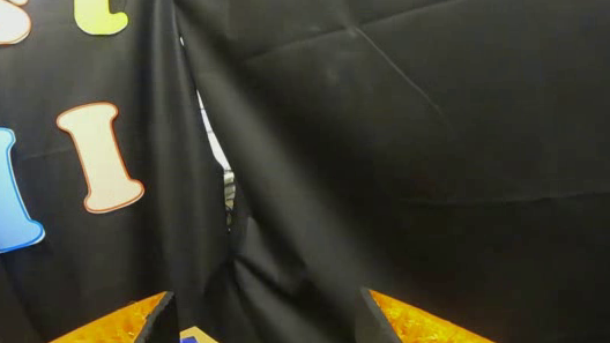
<question>What distance is the spot at pixel (523, 104) from the camera at?</question>
<answer>478 millimeters.</answer>
<question>In this picture, how far from the camera is the spot at pixel (267, 189)?</question>
<answer>861 millimeters.</answer>
<question>Determine whether the spot at pixel (566, 161) is located at a distance greater than 300 millimeters from the camera. True or false?</question>
<answer>True.</answer>
<question>Give the depth of the spot at pixel (163, 32) relative to the camera.</question>
<answer>971 millimeters.</answer>
<question>In terms of depth, which comes first from the camera: the spot at pixel (84, 17) or the spot at pixel (36, 251)?</question>
<answer>The spot at pixel (36, 251).</answer>
<question>Now find how far the spot at pixel (36, 251) is from the spot at pixel (267, 189).</question>
<answer>572 millimeters.</answer>
